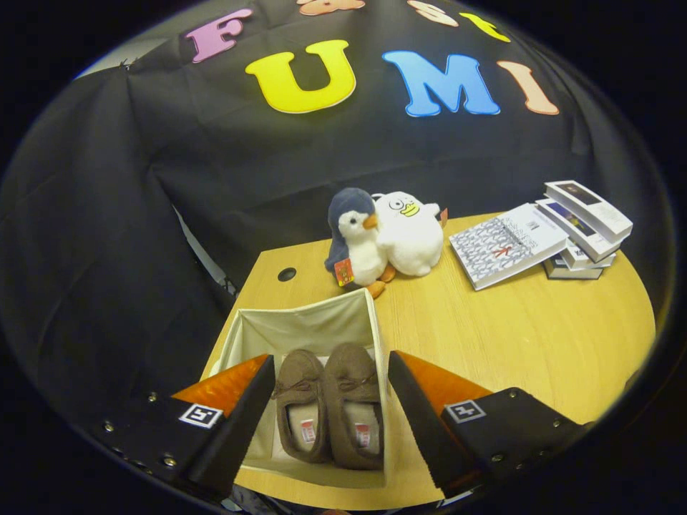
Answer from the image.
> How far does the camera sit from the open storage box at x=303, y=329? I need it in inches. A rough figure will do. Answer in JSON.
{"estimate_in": 13}
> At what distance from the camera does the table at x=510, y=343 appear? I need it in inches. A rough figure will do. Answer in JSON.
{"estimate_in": 12}
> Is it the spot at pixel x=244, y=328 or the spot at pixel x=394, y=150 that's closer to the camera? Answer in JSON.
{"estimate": "spot at pixel x=244, y=328"}
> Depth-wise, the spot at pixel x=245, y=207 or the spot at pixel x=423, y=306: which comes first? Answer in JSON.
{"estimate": "spot at pixel x=423, y=306"}
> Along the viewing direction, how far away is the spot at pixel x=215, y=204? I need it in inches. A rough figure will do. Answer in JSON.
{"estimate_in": 29}
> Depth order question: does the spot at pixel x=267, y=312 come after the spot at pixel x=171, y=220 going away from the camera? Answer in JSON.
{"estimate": false}
